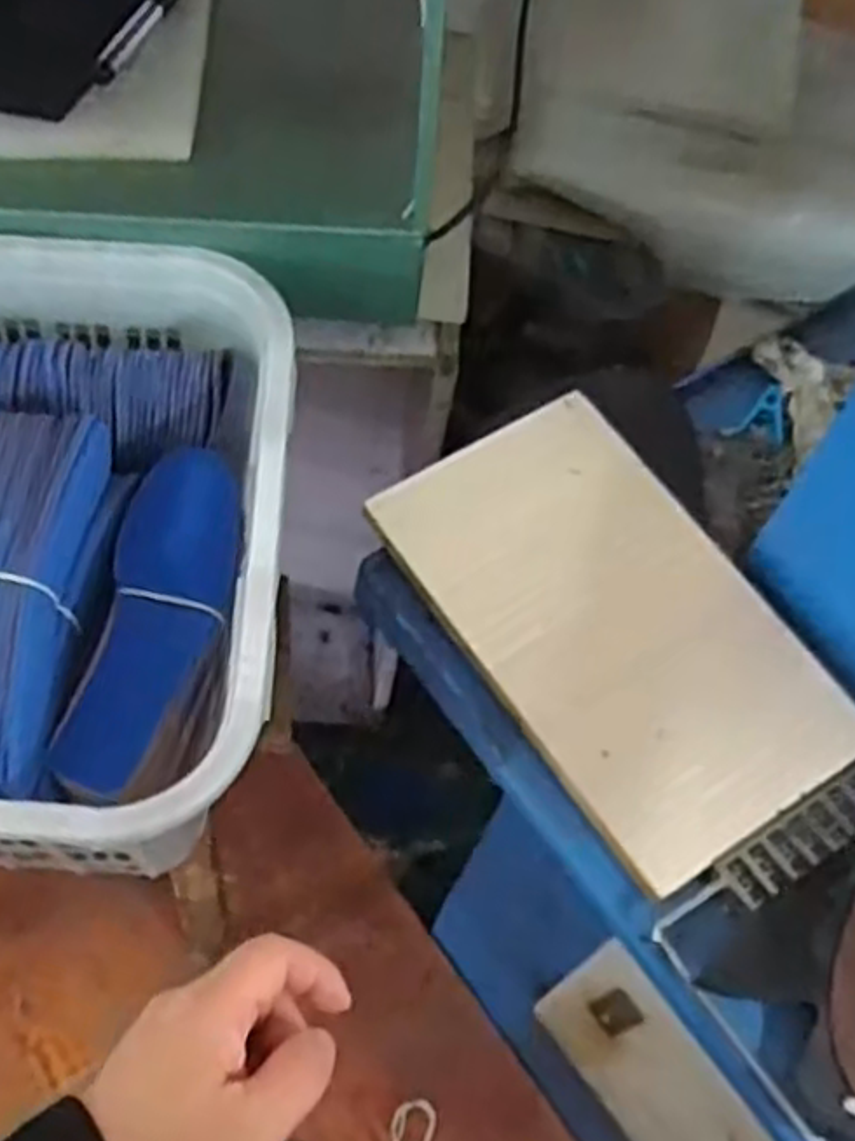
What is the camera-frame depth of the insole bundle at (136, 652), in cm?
74.9
